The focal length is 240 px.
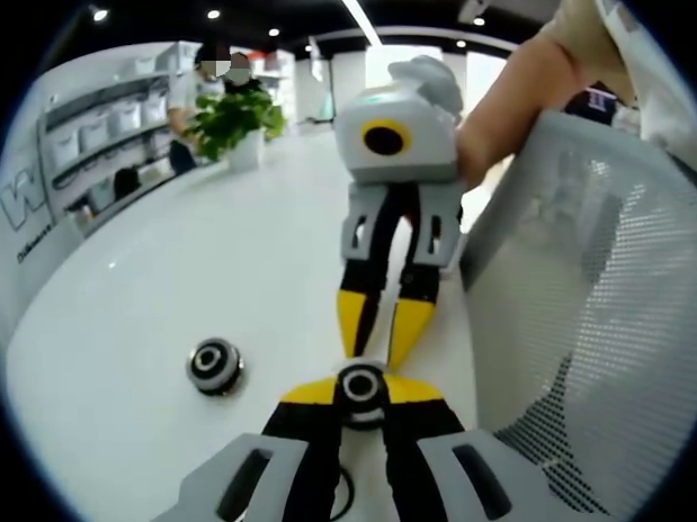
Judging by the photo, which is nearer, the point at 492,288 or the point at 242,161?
the point at 492,288

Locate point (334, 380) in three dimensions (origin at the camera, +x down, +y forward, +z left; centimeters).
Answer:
(5.8, 10.7, 0.7)

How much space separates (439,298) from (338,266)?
10.3 centimetres

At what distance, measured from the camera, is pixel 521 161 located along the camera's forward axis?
176mm

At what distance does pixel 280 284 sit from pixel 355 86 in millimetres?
5247

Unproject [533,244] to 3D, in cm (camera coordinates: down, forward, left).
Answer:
(-1.6, 16.8, -16.4)

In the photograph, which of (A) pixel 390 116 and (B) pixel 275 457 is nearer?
(B) pixel 275 457

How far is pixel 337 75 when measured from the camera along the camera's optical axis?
3911 millimetres

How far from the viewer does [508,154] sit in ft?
0.608

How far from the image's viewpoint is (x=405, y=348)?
13.0cm

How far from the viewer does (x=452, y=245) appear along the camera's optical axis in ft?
0.434

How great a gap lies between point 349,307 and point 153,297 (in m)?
0.245

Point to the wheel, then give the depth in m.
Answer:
(359,385), 0.123 m

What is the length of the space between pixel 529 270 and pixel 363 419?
0.177 m

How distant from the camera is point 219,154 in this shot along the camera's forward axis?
0.650m

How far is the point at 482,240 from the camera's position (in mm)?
227

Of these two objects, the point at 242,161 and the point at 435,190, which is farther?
the point at 242,161

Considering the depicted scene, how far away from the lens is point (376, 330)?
0.172 meters
